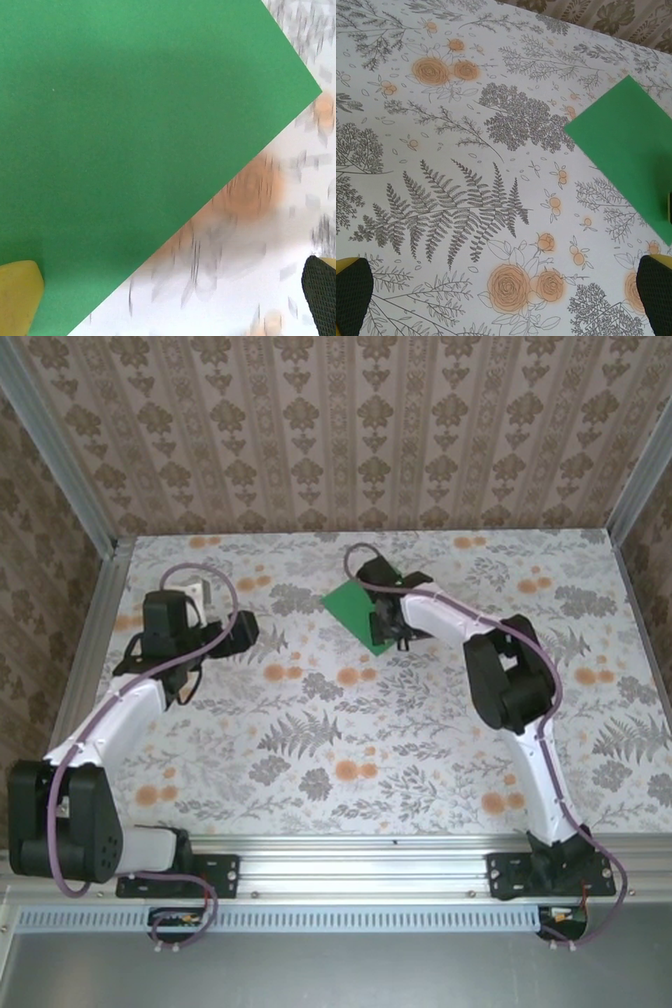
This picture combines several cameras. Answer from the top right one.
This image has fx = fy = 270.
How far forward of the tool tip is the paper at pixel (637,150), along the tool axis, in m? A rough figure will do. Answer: 0.27 m
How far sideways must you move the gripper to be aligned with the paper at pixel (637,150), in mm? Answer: 184 mm to the right
